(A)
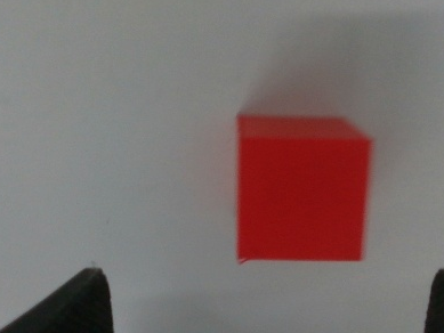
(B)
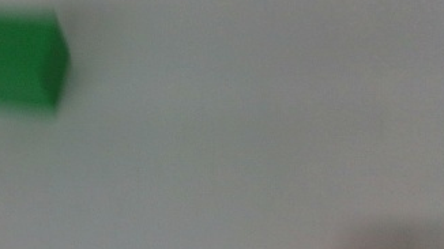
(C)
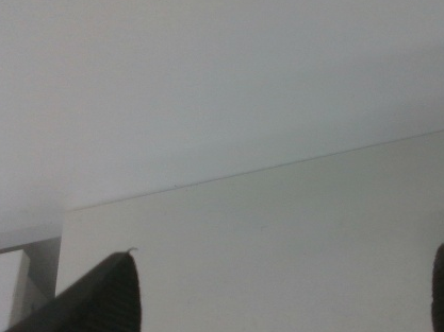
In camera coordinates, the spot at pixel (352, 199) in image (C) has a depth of 68.8 centimeters.
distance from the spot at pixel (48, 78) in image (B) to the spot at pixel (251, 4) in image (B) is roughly 16.2 centimeters
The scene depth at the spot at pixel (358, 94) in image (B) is 42.4 centimeters.
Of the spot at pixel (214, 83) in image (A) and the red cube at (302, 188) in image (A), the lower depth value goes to the red cube at (302, 188) in image (A).
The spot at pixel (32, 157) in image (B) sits 39.4 centimeters from the camera.
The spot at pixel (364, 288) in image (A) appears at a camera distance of 25.7 centimeters.
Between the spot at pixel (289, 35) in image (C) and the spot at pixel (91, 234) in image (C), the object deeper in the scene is the spot at pixel (91, 234) in image (C).
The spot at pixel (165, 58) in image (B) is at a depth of 43.6 centimeters.
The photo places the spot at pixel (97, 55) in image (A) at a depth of 23.0 centimeters.
